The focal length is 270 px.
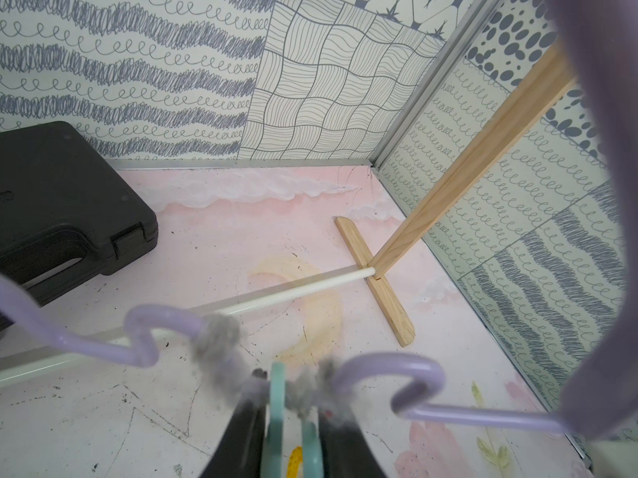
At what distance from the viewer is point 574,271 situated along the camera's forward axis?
0.486m

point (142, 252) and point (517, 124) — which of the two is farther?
point (142, 252)

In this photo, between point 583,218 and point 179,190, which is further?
point 583,218

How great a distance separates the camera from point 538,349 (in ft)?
1.775

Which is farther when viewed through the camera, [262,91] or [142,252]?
[262,91]

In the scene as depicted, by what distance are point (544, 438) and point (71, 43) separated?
31.16 inches

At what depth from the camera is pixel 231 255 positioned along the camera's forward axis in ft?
1.235

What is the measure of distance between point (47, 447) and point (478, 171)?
44.3cm

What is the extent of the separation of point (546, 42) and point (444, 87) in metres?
0.167

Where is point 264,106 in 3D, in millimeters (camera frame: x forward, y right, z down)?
(455, -97, -216)

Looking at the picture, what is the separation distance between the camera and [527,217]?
0.522 meters

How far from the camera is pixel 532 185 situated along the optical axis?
0.509 m

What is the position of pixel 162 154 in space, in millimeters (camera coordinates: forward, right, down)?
(429, -268, -135)

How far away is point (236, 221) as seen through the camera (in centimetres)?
41.4

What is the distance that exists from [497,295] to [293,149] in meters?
0.501

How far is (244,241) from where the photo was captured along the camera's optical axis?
1.308 ft

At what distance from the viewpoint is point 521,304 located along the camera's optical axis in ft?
1.805
